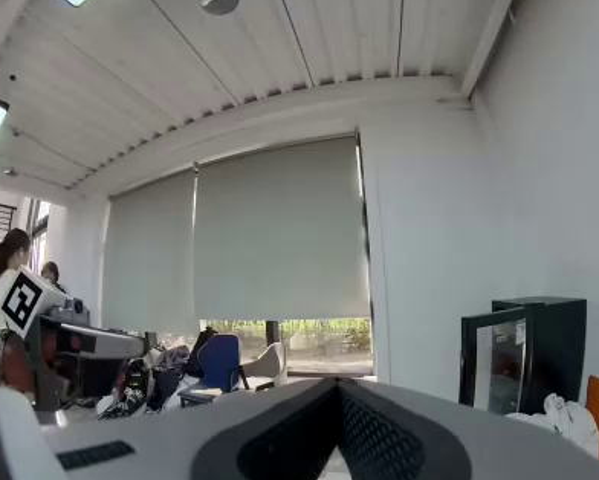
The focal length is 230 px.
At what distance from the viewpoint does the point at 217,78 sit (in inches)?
70.05

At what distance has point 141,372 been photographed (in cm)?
173.3

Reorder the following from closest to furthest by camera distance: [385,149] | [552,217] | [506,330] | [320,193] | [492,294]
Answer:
[506,330], [552,217], [492,294], [385,149], [320,193]

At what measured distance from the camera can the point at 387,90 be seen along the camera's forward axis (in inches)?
66.91

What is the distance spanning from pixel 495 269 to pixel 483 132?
1130mm

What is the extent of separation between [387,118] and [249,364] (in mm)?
2296

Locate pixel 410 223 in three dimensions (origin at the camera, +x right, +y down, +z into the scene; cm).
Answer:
(79.2, -13.1, 154.3)

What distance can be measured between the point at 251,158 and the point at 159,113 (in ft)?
3.451

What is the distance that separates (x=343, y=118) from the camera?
187.8cm

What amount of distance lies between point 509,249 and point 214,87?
8.841 feet

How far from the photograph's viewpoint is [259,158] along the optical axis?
224.3 centimetres

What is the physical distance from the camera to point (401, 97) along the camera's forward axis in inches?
66.26

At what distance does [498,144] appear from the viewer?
4.208 feet

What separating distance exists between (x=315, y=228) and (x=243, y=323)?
1110mm

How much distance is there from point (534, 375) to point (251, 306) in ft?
6.579

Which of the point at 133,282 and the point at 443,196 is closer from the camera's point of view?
the point at 443,196

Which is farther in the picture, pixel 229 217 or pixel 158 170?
pixel 158 170

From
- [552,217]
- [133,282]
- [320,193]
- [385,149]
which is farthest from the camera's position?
[133,282]

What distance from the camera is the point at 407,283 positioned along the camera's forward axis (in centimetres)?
147.0

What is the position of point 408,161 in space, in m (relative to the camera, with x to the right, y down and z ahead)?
(0.824, -0.634, 1.635)

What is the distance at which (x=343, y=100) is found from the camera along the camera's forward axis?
1795mm

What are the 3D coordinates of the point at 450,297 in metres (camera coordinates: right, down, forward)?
(1.043, 0.386, 1.353)
